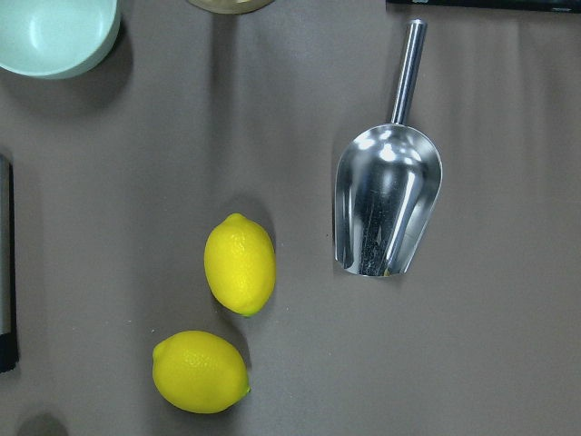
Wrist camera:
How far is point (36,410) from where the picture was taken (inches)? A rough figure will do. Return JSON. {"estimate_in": 16}
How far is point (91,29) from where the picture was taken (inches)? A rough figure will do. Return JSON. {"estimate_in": 16}
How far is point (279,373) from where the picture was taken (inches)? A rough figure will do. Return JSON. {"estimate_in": 16}
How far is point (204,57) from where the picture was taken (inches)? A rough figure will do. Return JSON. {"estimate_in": 17}
